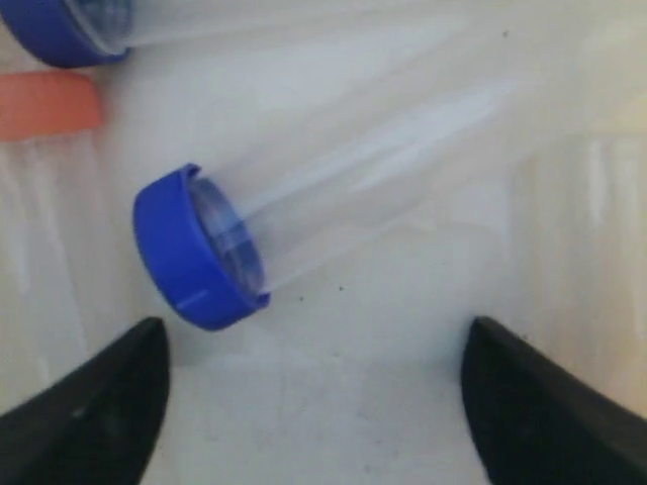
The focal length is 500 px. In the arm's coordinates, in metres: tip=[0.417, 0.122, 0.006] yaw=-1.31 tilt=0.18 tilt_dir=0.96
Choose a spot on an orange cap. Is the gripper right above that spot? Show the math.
Orange cap: at (48, 103)
Going straight down, the gripper lands at: (322, 342)
Gap right in the image ≈ -0.055 m
Gap up in the image ≈ 0.057 m
Image right, in the arm's axes = (cos(yaw), sin(yaw)) = (cos(-1.31), sin(-1.31)) = (0.258, -0.966)
Image up, in the arm's axes = (-sin(yaw), cos(yaw)) = (0.966, 0.258)
Move = gap right · image right + gap up · image up = -0.055 · (0.258, -0.966) + 0.057 · (0.966, 0.258) = (0.041, 0.068) m
Target = tip + move = (0.417, 0.122) + (0.041, 0.068) = (0.458, 0.190) m
Length of the move = √(0.041² + 0.068²) = 0.079 m
Lined up (within 0.02 m)? 0.079 ≥ 0.02, so no
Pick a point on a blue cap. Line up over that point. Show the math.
Blue cap: at (198, 280)
Going straight down, the gripper lands at: (322, 342)
Gap right in the image ≈ -0.020 m
Gap up in the image ≈ 0.027 m
Image right, in the arm's axes = (cos(yaw), sin(yaw)) = (cos(-1.31), sin(-1.31)) = (0.258, -0.966)
Image up, in the arm's axes = (-sin(yaw), cos(yaw)) = (0.966, 0.258)
Move = gap right · image right + gap up · image up = -0.020 · (0.258, -0.966) + 0.027 · (0.966, 0.258) = (0.021, 0.026) m
Target = tip + move = (0.417, 0.122) + (0.021, 0.026) = (0.438, 0.148) m
Length of the move = √(0.021² + 0.026²) = 0.033 m
Lined up to begin with (within 0.02 m)? 0.033 ≥ 0.02, so no
